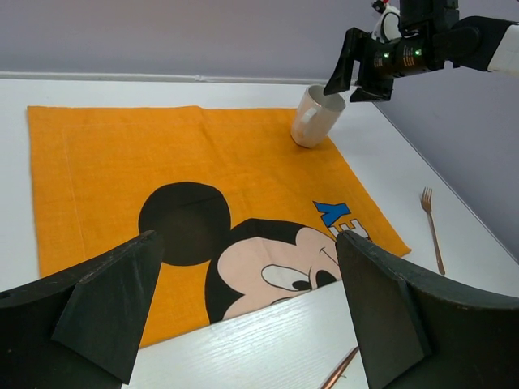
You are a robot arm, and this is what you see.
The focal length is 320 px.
Question: Is the cloth at <249, 208> within a radius of 70 centimeters around the gripper fingertips? (Y/N)
Answer: Y

